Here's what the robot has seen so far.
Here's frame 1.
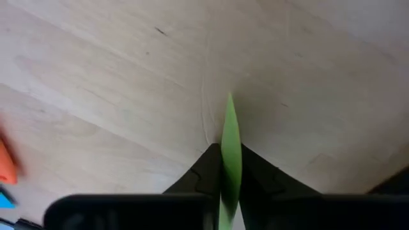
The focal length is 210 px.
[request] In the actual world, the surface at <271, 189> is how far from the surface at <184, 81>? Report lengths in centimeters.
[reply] Around 5.4 cm.
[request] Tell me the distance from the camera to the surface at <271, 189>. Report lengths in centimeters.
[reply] Around 6.0 cm.
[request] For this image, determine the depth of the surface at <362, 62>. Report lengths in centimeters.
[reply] Around 7.1 cm.
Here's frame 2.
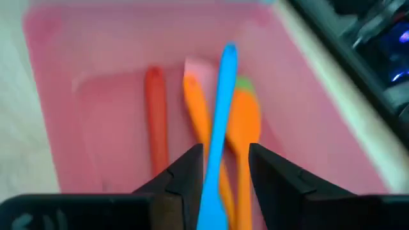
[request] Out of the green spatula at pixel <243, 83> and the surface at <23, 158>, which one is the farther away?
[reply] The green spatula at pixel <243, 83>.
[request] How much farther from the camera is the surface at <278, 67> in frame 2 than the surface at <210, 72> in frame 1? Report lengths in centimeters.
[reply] 17.1 cm.
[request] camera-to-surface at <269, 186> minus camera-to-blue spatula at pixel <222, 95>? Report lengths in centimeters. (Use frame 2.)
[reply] Around -9.3 cm.
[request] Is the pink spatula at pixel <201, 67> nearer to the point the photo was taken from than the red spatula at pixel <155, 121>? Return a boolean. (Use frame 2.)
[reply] False
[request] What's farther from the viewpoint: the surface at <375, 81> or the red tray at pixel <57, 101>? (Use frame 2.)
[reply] The surface at <375, 81>.
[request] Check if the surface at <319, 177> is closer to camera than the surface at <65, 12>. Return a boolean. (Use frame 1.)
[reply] False
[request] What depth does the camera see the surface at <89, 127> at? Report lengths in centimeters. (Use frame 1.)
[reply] Around 11.6 cm.
